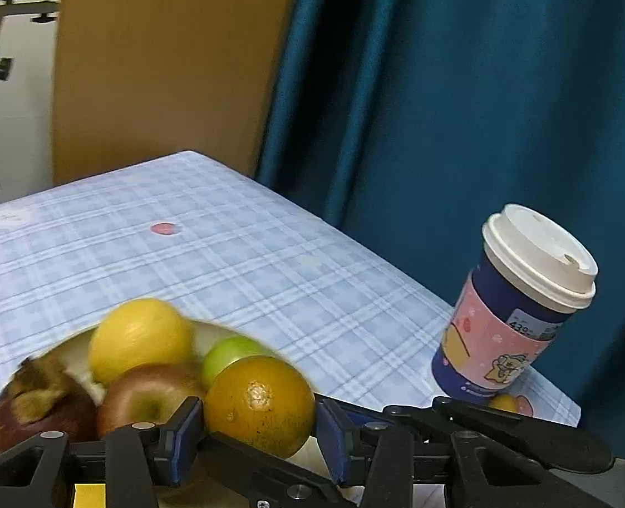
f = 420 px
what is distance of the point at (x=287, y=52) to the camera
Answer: 54.8 centimeters.
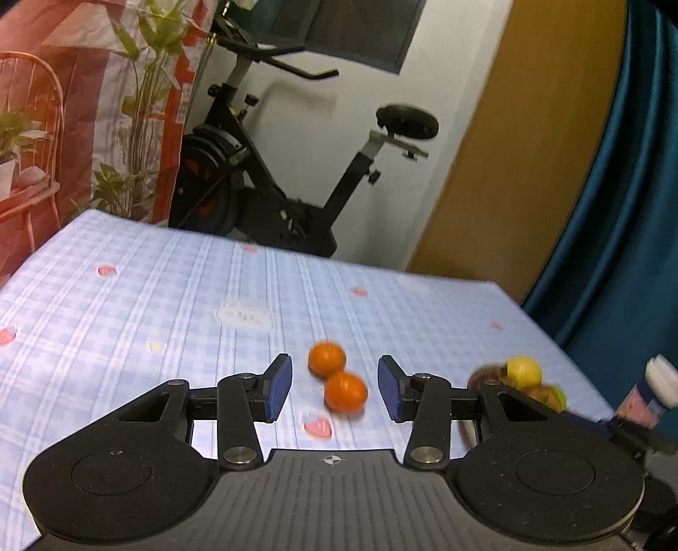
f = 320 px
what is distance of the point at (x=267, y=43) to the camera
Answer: 115.0 centimeters.
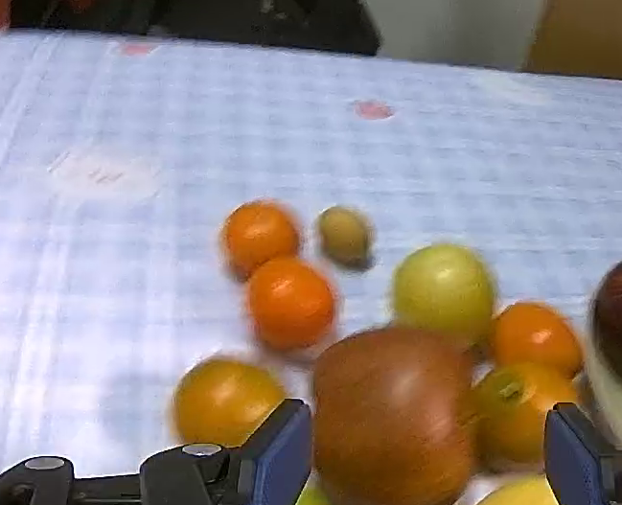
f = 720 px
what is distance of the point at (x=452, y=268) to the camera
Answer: 28.4 centimeters.
